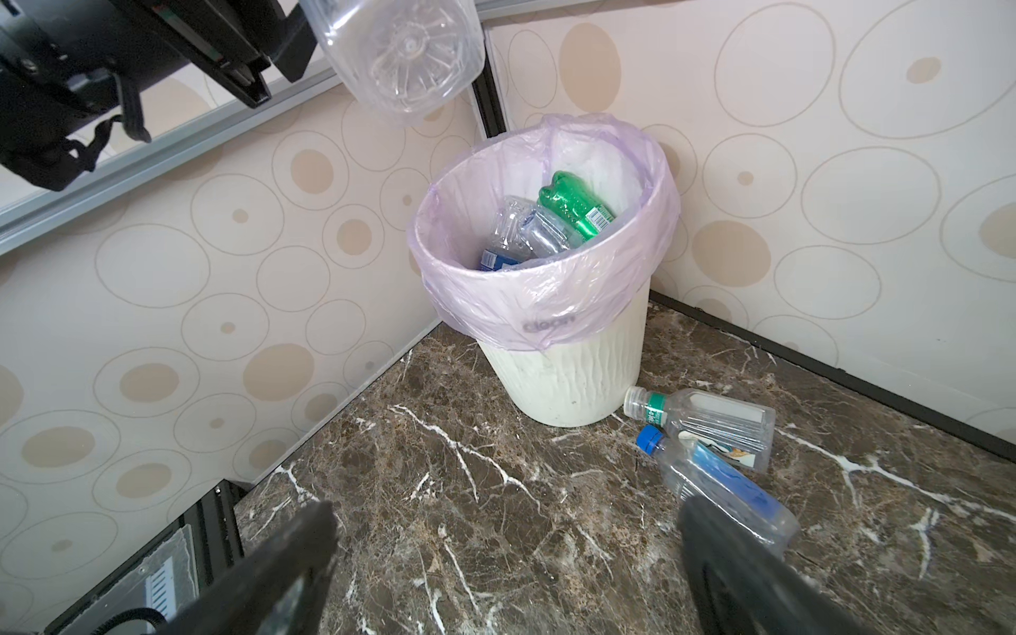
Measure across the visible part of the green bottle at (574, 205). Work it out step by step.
Actual span ≈ 5.2 cm
Edge pixels: (563, 219), (589, 190)
Span in pixels = √((589 - 563)² + (219 - 190)²) = 39 px
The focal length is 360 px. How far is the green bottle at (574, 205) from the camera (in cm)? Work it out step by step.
Distance from the camera = focal length · actual span / span in pixels = 360 · 5.2 / 39 = 48.0 cm
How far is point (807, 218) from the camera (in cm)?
41.4
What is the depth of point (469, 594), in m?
0.411
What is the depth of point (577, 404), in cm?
45.6
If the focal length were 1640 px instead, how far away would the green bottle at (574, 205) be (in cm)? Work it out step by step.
Distance from the camera = focal length · actual span / span in pixels = 1640 · 5.2 / 39 = 218.7 cm
